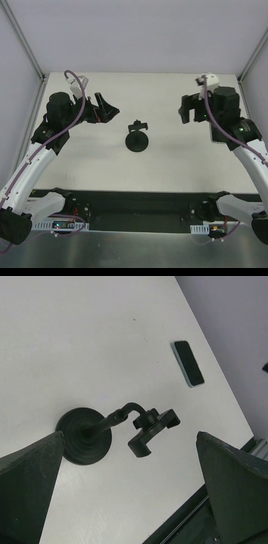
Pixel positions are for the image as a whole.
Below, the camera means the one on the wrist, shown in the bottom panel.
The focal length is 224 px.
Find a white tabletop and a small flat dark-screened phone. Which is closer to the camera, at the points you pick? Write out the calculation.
White tabletop: pixel (35, 339), depth ≈ 44.4 cm
Small flat dark-screened phone: pixel (188, 364), depth ≈ 68.2 cm
Comparison: 44.4 < 68.2
Answer: white tabletop
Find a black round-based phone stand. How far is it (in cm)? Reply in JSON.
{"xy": [84, 437], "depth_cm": 42.4}
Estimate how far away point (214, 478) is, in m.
0.119
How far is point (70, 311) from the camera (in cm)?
51.0
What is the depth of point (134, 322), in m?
0.613
